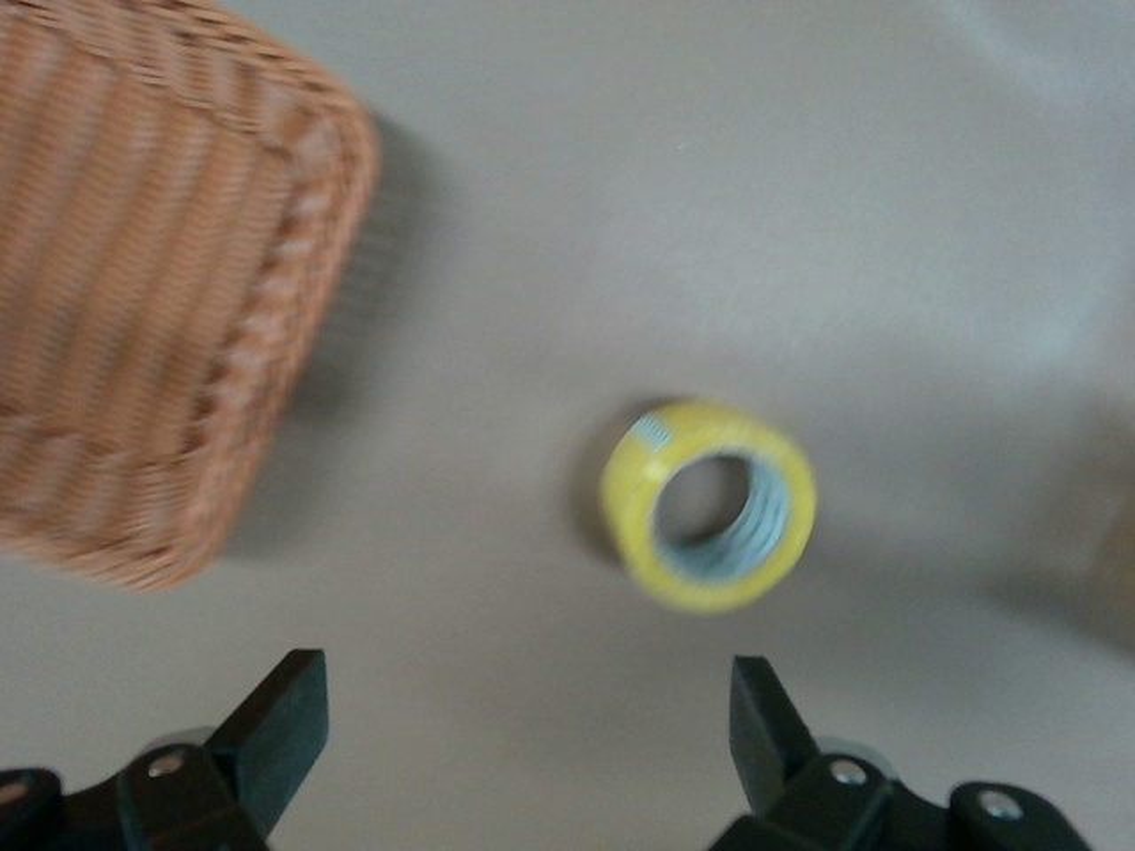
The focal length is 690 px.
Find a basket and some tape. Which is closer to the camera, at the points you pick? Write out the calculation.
Basket: pixel (187, 167), depth ≈ 32.2 cm
Tape: pixel (715, 575), depth ≈ 38.3 cm
Compare the depths: 32.2 < 38.3
Closer to the camera: basket
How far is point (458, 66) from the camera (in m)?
0.33
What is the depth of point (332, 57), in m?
0.32
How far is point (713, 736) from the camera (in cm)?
46.0
